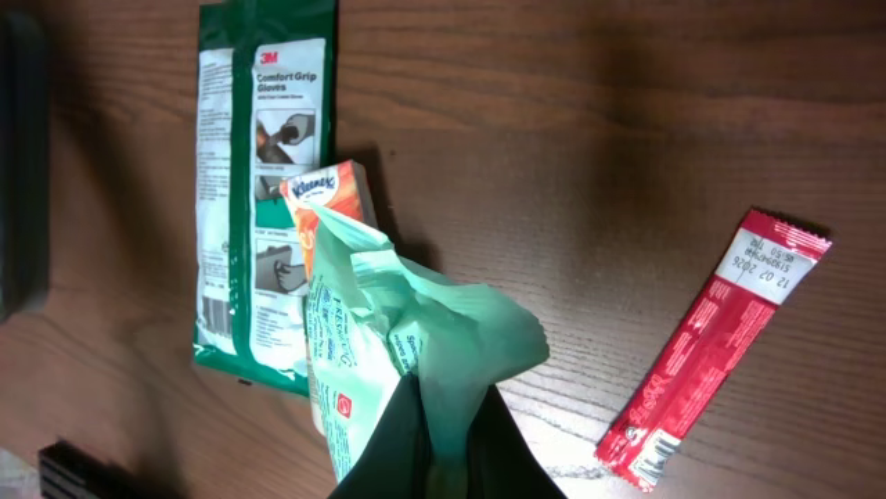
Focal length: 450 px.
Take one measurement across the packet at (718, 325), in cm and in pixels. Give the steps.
True size ≈ 15.7 cm
Edge pixels: (612, 470), (792, 226)
Apparent size = √((792 − 612)² + (470 − 226)²) = 303 px
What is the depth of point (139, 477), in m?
0.48
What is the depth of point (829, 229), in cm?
20.3
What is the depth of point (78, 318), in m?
0.50
